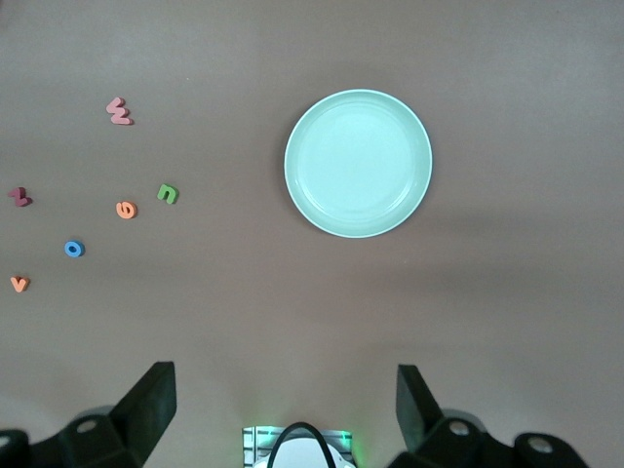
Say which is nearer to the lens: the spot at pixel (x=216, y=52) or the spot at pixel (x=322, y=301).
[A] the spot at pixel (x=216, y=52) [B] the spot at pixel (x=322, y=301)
[A]
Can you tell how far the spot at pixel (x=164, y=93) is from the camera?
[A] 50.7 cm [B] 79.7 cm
[A]
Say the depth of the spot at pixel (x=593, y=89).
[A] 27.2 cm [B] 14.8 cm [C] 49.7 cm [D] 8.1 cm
[C]
